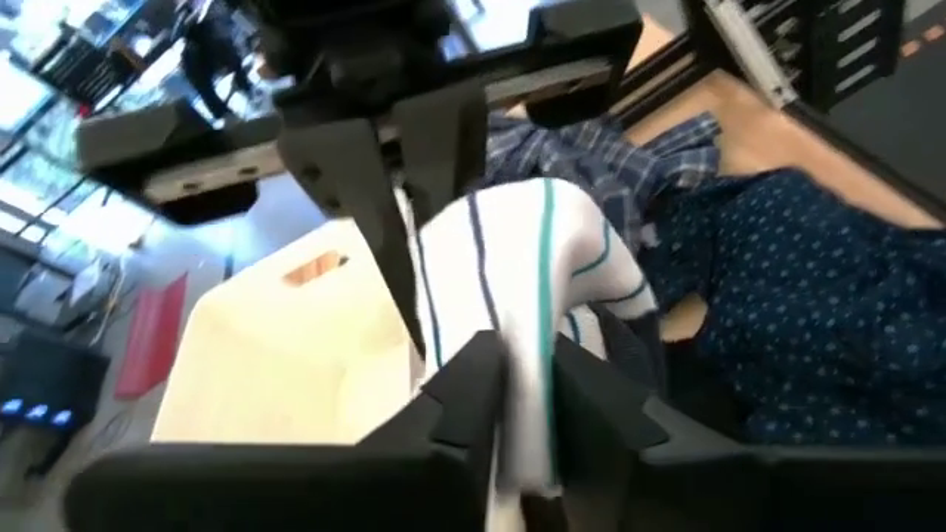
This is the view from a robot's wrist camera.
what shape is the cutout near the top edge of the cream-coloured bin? it's a long, rounded slot.
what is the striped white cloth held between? it's held between the black jaws of the gripper.
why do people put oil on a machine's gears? oil cuts down friction so the gears turn smoothly and wear out more slowly.
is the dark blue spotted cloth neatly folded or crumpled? it's crumpled.
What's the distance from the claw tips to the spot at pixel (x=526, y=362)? approximately 1.5cm
